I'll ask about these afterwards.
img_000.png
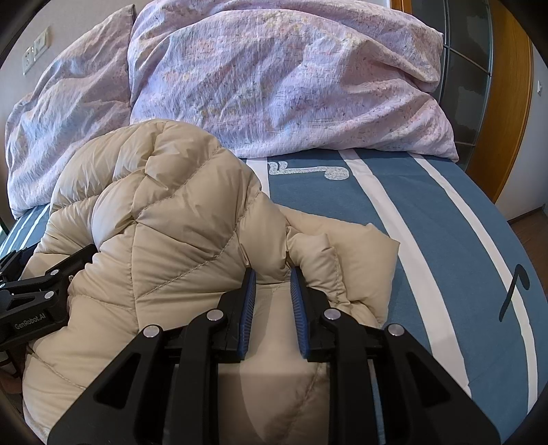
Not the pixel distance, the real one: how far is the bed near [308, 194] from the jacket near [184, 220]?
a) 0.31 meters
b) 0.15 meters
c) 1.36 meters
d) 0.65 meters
b) 0.15 meters
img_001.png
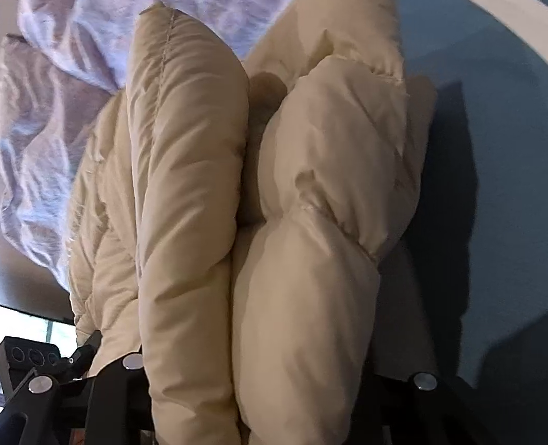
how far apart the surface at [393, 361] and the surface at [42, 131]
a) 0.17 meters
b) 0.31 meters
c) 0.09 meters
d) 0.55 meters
d) 0.55 meters
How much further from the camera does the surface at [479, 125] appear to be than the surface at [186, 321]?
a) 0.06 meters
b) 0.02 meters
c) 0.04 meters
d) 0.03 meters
c) 0.04 meters
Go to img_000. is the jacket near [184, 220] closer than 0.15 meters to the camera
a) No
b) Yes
b) Yes
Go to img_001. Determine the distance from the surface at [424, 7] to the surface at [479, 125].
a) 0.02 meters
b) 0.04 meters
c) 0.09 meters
c) 0.09 meters
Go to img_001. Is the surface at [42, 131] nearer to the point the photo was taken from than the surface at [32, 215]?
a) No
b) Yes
b) Yes
